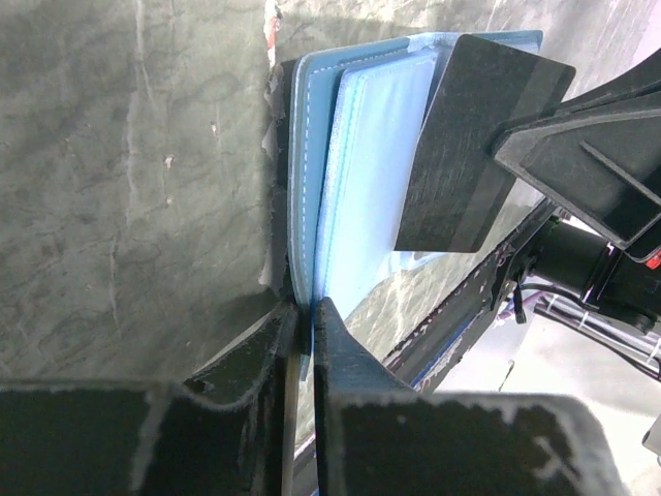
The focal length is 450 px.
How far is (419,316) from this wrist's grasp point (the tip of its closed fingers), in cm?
15.5

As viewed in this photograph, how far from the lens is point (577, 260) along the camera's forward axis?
0.43 meters

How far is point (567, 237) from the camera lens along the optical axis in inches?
17.41

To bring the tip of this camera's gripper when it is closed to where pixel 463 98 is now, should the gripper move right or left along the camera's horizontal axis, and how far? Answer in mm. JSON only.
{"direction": "right", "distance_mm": 55}

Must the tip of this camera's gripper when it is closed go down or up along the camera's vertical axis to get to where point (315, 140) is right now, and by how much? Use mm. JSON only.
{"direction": "up", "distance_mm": 47}

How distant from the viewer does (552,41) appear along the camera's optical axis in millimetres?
268

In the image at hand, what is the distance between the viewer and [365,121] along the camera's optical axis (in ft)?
0.43

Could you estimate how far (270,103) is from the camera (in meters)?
0.11

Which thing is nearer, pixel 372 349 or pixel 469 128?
pixel 469 128

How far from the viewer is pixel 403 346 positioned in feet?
0.94

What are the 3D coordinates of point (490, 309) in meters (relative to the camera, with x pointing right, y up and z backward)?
(0.156, -0.060, -0.435)

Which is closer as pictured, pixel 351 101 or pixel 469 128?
pixel 351 101

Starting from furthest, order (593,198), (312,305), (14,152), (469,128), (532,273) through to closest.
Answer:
(532,273) > (593,198) > (469,128) > (312,305) > (14,152)

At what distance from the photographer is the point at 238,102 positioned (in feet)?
0.35

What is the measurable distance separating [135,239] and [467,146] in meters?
0.13

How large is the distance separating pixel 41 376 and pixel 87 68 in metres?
0.07

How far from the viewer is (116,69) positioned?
0.08 meters

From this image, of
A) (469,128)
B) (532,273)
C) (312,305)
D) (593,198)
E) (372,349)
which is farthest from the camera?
(532,273)

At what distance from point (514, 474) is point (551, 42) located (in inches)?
11.80

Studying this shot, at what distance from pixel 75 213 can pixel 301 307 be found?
0.07 m

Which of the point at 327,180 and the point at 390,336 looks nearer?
the point at 327,180

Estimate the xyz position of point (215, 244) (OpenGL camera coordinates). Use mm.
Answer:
(-31, 1, -119)

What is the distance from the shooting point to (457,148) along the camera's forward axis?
0.17 m

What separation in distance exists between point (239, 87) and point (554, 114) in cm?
13.2

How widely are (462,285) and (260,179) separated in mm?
253

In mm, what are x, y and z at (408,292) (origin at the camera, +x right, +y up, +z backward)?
(44, -25, -252)

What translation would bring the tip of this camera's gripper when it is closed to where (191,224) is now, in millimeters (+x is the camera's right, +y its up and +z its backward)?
(-27, 24, 39)
